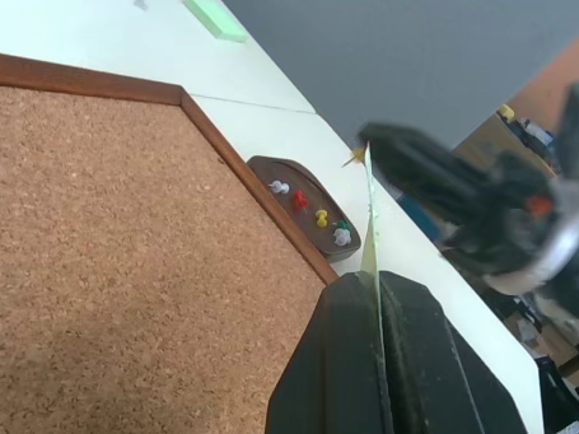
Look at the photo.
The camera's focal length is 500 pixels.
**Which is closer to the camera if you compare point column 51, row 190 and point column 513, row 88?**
Point column 51, row 190 is closer.

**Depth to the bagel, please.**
There isn't a bagel in this view.

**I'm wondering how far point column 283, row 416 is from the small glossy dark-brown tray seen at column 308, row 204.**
Straight line: 30.8 cm.

